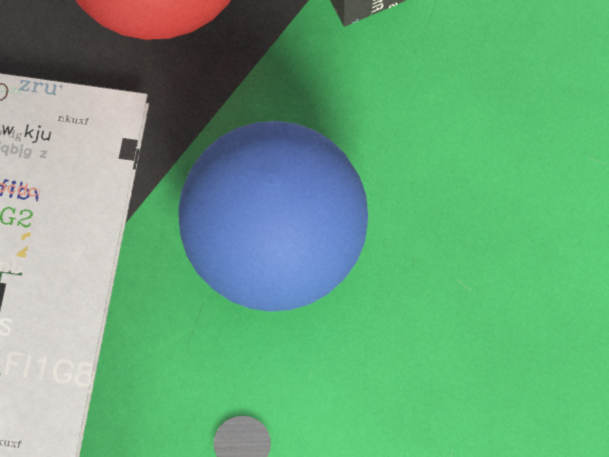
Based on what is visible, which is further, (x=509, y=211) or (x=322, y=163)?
(x=509, y=211)

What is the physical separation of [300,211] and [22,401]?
122 millimetres

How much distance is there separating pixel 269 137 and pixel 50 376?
0.116 metres

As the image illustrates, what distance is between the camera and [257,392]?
80.0 cm

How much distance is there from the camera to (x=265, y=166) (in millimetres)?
760

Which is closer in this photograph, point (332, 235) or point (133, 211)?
point (332, 235)

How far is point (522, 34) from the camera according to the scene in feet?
2.795

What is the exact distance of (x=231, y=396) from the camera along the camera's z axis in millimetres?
799

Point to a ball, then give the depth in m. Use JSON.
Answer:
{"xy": [273, 216], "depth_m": 0.756}

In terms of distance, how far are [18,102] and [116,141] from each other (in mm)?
40

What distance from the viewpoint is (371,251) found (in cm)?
82.0

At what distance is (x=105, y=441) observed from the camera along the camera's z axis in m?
0.793

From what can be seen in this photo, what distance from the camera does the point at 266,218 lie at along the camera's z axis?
756mm

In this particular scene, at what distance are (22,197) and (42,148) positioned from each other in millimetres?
21

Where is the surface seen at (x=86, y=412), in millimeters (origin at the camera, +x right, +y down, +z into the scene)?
(-77, 65, 796)

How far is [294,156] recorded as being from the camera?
0.763 m

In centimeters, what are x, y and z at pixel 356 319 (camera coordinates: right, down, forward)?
(1.9, 3.3, 81.0)

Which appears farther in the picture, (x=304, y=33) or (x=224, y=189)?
(x=304, y=33)
